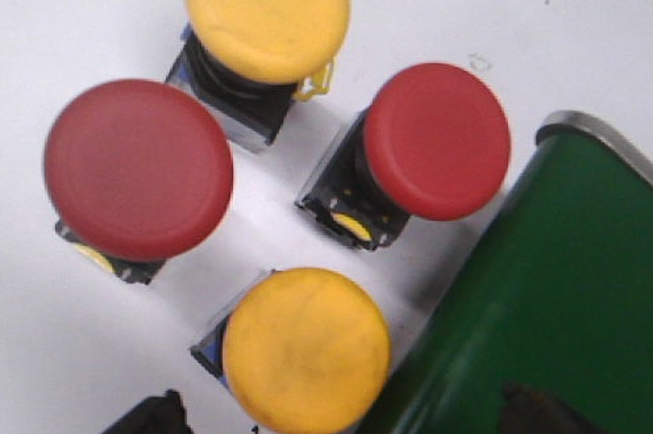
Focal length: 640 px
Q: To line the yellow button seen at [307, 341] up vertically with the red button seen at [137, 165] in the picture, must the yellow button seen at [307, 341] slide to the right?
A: No.
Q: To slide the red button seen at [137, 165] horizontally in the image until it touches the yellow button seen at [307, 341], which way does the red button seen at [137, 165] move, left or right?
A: Right.
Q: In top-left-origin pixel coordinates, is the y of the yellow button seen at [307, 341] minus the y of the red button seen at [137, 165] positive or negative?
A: Positive.
